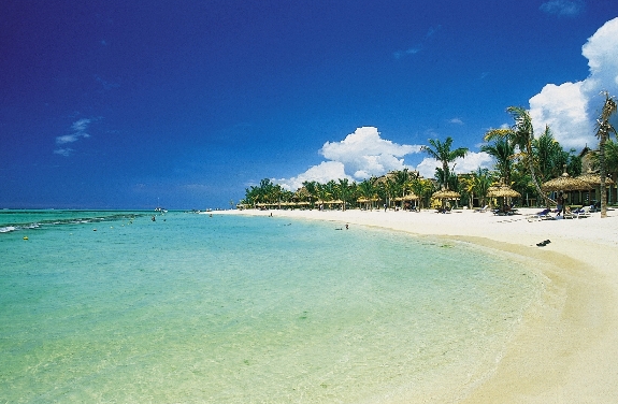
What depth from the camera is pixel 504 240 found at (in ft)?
50.7

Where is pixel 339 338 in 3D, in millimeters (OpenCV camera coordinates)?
(456, 2095, 5303)

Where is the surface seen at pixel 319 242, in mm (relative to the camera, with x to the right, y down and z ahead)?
(605, 2330, 19975)

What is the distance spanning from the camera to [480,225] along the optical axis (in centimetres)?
2220

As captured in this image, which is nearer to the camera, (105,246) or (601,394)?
(601,394)

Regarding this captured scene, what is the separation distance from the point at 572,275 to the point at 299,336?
7.02m

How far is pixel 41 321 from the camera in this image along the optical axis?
641cm

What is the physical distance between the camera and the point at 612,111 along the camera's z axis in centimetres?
1805

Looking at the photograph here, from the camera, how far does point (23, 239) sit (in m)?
23.7

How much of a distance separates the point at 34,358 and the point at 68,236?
2517cm

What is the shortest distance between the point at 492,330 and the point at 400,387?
2.38 meters

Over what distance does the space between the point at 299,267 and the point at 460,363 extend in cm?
777

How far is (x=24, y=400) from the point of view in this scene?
3.75 meters

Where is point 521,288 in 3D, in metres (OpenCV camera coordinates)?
(4.69, 1.91, 7.73)

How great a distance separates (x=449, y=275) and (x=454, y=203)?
50054mm

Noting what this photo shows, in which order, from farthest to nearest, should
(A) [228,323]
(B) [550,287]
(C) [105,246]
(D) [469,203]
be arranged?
(D) [469,203] > (C) [105,246] > (B) [550,287] > (A) [228,323]

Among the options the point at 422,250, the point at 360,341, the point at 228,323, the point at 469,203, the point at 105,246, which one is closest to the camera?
the point at 360,341

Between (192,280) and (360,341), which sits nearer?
(360,341)

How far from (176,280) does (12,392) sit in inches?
239

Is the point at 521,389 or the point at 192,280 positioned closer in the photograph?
the point at 521,389

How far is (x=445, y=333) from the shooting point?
210 inches

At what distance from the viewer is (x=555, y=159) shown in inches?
1595

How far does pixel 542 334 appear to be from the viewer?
4.88m
